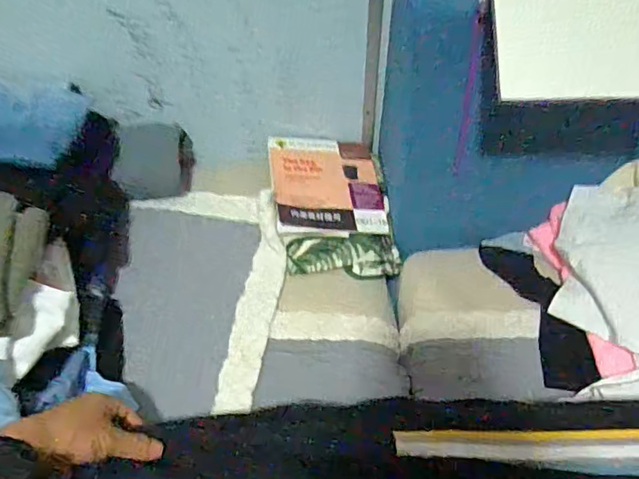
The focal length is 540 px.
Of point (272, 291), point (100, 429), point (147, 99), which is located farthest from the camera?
point (147, 99)

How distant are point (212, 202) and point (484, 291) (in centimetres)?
41.2

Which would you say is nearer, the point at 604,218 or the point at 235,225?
the point at 604,218

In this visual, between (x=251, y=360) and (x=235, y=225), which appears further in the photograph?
(x=235, y=225)

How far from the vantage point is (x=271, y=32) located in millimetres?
778

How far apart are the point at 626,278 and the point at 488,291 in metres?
0.16

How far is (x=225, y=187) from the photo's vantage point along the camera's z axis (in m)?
0.89

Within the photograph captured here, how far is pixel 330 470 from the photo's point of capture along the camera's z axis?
0.61 m

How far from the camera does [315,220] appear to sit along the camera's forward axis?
0.78 metres

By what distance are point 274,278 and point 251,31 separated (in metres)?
0.36

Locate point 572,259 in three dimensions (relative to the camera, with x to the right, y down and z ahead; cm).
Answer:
(31.2, 2.4, 66.1)

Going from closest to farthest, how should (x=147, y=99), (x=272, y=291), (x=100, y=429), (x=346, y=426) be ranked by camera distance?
(x=100, y=429)
(x=346, y=426)
(x=272, y=291)
(x=147, y=99)

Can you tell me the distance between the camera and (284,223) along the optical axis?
765mm

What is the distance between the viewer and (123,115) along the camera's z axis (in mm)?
787

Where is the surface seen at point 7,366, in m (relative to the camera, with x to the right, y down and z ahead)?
(-0.298, 0.122, 0.514)

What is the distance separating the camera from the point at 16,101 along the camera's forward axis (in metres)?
0.72

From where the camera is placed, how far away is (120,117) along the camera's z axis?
0.79 metres

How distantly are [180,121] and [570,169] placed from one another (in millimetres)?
566

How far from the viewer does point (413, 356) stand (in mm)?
655

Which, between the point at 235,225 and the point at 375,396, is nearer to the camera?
the point at 375,396

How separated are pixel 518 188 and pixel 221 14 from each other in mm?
479

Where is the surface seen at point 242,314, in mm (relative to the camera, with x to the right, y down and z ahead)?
(-99, 96, 688)

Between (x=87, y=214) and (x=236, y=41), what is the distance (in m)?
0.34
